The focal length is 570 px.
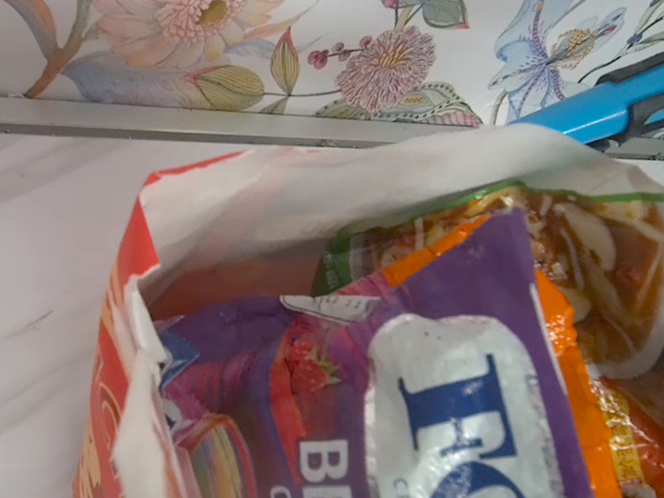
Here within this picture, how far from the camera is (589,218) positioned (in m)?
0.178

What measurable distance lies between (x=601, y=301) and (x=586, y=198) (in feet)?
0.090

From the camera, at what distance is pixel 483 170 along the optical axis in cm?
18.3

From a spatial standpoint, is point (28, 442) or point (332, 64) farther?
point (332, 64)

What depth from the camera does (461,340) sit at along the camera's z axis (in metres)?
0.124

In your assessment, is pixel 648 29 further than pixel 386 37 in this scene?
Yes

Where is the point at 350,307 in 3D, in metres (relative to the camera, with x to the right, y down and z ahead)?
(0.003, 0.013, 0.140)

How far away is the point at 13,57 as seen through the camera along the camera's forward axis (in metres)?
0.368

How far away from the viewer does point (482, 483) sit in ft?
0.387

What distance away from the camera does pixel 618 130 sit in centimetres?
33.7

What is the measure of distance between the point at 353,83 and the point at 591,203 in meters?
0.373

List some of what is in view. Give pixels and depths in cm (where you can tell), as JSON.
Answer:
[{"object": "red-orange paper bag", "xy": [107, 495]}, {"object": "black stand", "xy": [659, 110], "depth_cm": 33.3}]

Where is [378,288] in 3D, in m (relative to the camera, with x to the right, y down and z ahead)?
(0.010, 0.009, 0.148)

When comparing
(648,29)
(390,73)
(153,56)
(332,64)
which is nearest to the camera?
(153,56)

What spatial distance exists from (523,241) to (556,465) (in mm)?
46

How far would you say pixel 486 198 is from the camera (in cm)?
18.9

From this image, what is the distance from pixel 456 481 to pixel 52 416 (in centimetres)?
26.5

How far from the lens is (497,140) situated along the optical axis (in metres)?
0.179
